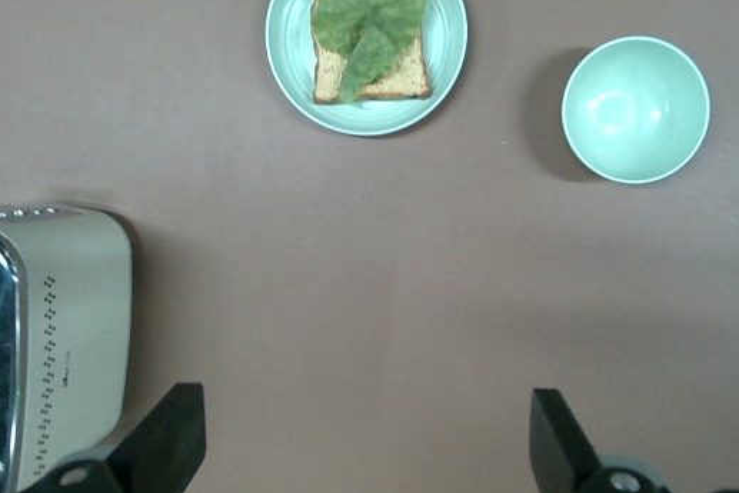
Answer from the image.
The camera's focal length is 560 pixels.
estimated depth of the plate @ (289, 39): 55.3 centimetres
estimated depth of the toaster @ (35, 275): 42.9 centimetres
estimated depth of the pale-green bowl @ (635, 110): 54.9 centimetres
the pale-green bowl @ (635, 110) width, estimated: 13.2 centimetres
